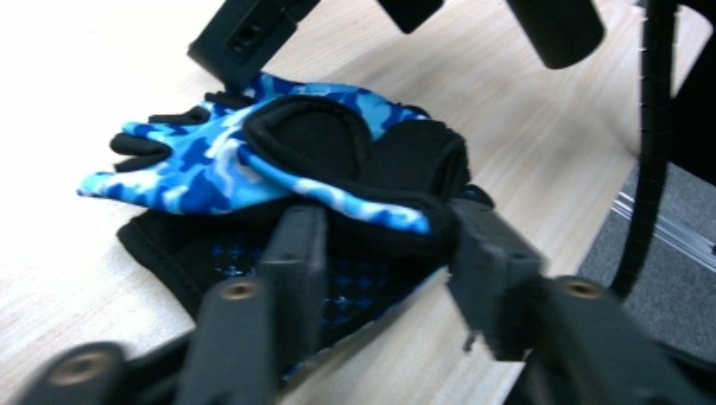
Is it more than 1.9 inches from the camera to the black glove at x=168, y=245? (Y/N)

Y

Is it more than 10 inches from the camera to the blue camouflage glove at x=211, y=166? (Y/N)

N

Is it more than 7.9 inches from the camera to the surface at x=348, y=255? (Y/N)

N

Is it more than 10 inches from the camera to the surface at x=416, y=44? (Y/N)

N

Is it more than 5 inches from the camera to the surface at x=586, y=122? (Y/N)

Y

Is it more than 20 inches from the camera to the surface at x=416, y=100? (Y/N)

N

